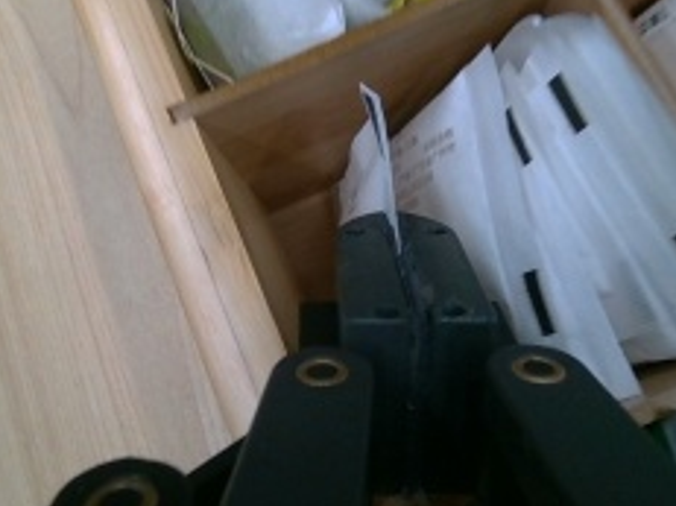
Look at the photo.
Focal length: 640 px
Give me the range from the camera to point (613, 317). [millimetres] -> 98
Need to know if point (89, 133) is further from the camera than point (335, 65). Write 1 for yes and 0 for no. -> 1
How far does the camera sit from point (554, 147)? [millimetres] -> 104
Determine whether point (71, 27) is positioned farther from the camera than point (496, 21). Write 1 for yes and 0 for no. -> 1
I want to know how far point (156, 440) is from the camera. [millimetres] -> 167
